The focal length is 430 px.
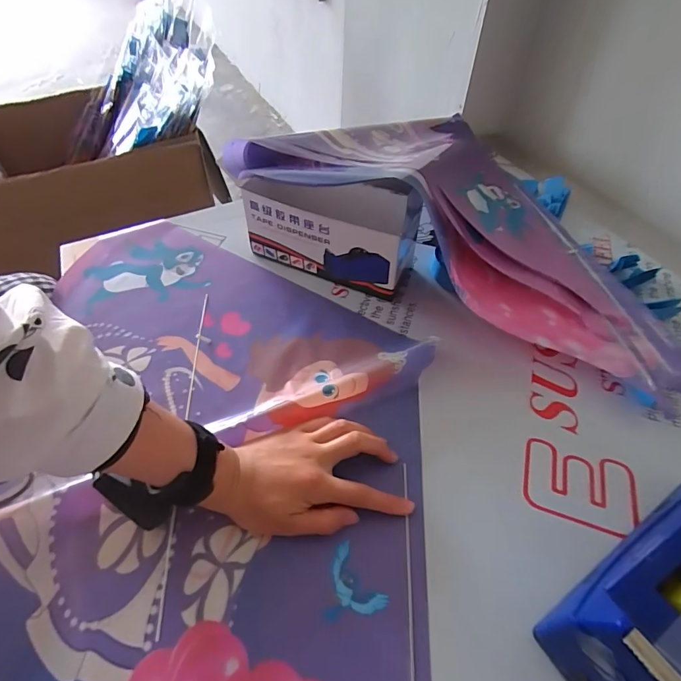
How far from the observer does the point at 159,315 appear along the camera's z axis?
51.2cm

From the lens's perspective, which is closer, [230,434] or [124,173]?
[230,434]

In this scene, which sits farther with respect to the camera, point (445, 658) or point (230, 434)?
point (230, 434)

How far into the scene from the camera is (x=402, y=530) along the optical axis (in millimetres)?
370

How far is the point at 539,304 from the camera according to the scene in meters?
0.484

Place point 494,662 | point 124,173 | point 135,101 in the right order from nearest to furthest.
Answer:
point 494,662 → point 124,173 → point 135,101

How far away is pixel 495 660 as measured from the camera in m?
0.324

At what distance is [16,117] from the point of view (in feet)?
3.708

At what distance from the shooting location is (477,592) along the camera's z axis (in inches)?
13.68

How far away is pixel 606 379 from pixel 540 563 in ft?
0.706

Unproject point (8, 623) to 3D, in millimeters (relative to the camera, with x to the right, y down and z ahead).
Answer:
(-256, 216, 331)

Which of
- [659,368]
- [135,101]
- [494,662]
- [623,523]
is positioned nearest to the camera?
[494,662]

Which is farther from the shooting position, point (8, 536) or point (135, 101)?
point (135, 101)

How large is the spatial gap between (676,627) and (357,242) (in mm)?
389

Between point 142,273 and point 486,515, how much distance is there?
49.2 cm

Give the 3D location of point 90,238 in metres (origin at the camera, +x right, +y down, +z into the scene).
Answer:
(-0.365, -0.149, 0.599)

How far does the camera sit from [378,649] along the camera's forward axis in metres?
0.323

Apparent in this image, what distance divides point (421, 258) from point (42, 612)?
537 mm

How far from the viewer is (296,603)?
336 mm

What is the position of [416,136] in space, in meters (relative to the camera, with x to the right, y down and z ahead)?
(0.108, -0.293, 0.602)

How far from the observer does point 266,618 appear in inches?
12.99

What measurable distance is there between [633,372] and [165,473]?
1.445 ft

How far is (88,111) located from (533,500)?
1.345 m
